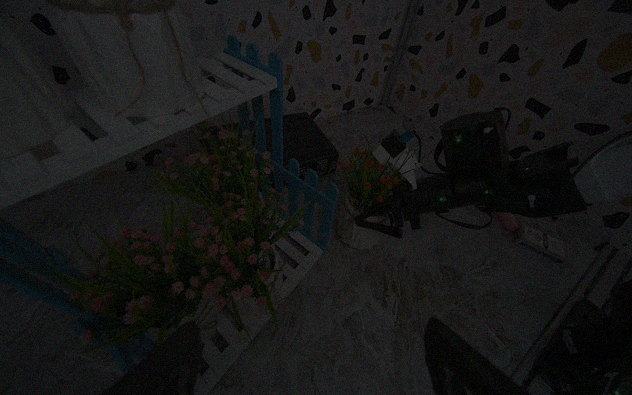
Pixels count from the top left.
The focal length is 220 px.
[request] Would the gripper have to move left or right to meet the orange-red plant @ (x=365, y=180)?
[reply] right
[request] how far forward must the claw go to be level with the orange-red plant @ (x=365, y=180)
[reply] about 280 mm
